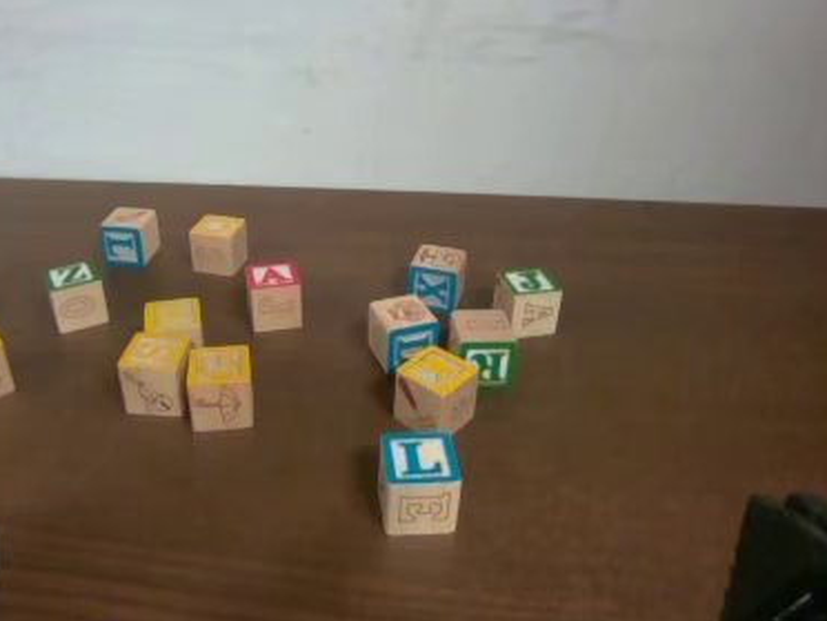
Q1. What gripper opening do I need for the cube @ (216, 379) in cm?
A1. Something like 3.0 cm.

